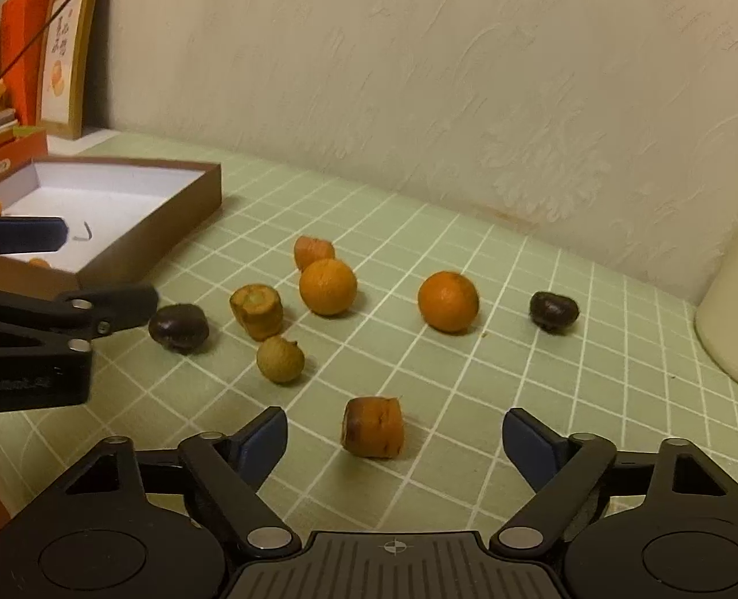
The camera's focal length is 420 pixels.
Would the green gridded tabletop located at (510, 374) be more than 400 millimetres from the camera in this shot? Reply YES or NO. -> NO
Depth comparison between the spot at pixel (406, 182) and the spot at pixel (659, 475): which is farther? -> spot at pixel (406, 182)
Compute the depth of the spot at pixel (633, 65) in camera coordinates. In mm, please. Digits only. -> 312
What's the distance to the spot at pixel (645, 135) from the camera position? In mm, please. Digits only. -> 340
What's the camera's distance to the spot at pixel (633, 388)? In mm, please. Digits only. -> 264
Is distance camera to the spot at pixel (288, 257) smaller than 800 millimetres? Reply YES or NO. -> YES
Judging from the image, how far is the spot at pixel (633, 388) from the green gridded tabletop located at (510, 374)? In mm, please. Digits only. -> 99
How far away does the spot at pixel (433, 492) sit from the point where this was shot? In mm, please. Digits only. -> 197
